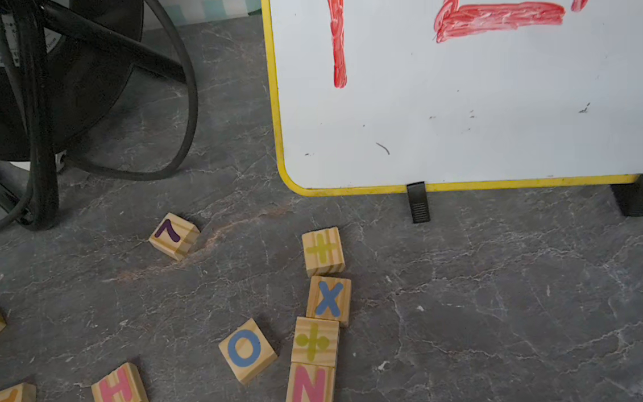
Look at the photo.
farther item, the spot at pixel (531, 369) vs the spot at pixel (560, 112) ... the spot at pixel (560, 112)
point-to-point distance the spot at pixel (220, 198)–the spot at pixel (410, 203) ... 16.9 centimetres
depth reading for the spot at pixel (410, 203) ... 30.9 centimetres
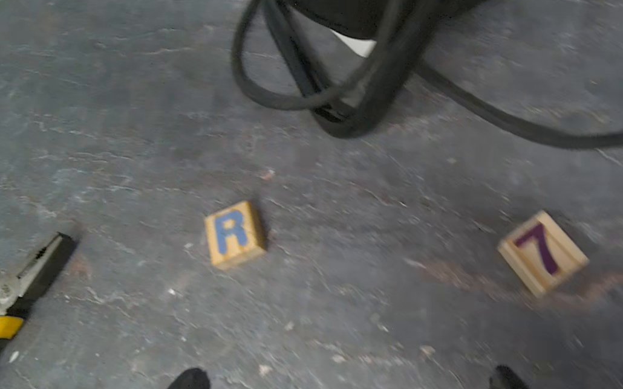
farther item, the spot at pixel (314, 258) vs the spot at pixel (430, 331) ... the spot at pixel (314, 258)
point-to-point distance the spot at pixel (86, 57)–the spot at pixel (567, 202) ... 40.2 centimetres
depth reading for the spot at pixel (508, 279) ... 21.5 centimetres
